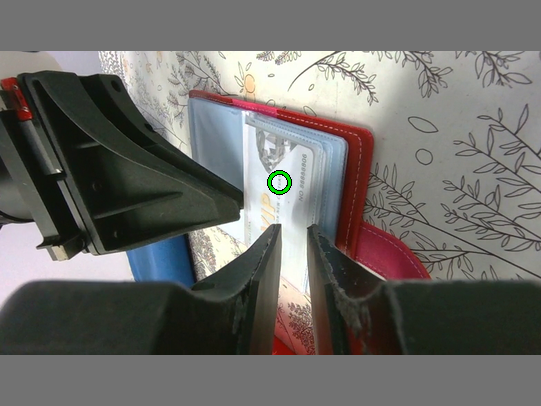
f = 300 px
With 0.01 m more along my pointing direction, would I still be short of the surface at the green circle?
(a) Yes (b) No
a
